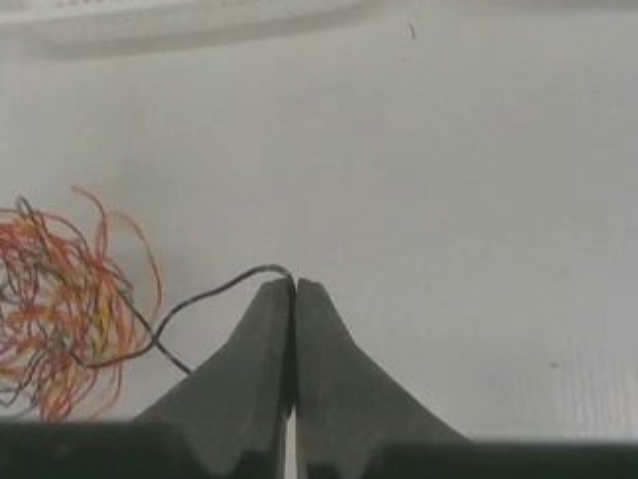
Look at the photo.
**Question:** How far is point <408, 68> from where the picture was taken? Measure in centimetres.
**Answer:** Approx. 54.4 centimetres

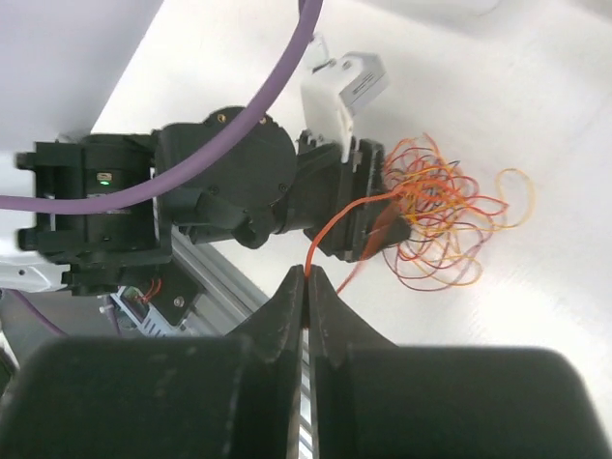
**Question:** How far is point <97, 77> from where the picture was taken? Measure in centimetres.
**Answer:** Approx. 64.0 centimetres

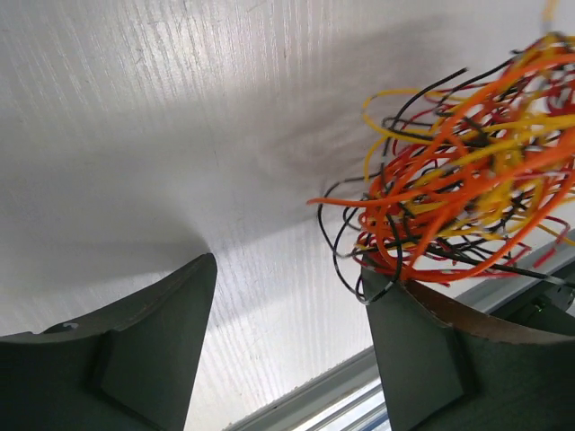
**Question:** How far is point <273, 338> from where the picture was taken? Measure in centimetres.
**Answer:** Approx. 19.0 centimetres

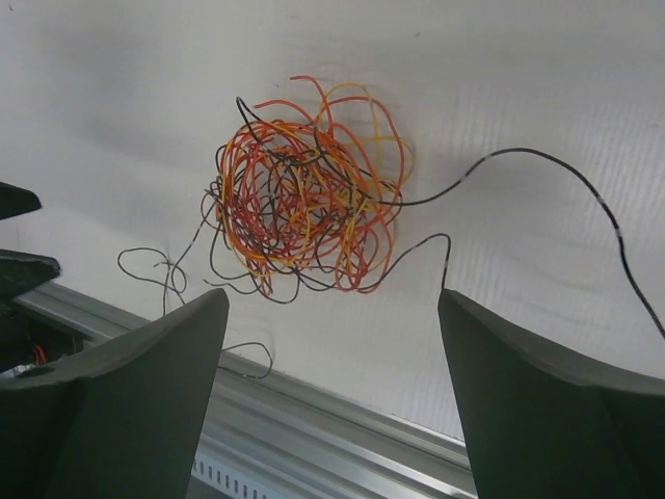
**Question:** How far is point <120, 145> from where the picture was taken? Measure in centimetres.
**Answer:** Approx. 35.7 centimetres

